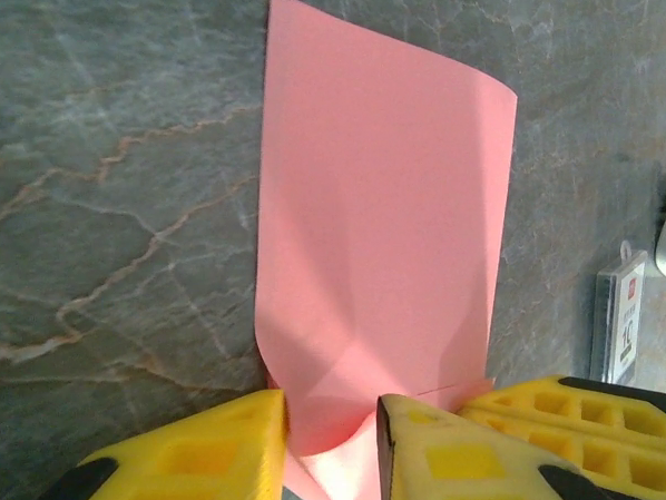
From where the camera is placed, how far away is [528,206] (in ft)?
0.560

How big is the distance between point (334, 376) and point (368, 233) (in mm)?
37

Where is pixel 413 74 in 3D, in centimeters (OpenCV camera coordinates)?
(2.1, -4.6, 11.5)

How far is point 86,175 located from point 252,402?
0.167 ft

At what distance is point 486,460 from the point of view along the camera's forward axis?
0.225ft

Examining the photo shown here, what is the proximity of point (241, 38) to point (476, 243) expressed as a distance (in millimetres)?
99

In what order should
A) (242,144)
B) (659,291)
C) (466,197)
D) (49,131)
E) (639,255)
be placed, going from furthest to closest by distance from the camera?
(659,291) → (639,255) → (466,197) → (242,144) → (49,131)

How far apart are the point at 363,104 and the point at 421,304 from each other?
60mm

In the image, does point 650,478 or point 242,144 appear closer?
point 242,144

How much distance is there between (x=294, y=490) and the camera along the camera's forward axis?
0.338 ft

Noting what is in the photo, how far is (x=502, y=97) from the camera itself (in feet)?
0.482

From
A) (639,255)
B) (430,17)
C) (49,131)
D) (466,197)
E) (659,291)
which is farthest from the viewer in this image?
(659,291)

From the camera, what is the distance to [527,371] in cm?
19.1

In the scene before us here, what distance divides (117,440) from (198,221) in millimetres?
40

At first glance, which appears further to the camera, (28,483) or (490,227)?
(490,227)

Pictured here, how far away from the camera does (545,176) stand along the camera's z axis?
17.8cm

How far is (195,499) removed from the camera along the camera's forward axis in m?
0.058

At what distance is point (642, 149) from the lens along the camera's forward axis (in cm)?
26.9

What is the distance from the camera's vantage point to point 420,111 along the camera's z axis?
0.118 m

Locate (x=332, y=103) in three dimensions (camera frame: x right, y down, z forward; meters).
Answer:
(0.000, -0.032, 0.097)

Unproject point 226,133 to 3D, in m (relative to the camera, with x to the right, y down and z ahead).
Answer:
(-0.020, -0.022, 0.081)

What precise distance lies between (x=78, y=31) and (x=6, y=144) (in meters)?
0.019

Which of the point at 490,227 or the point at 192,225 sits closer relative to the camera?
the point at 192,225
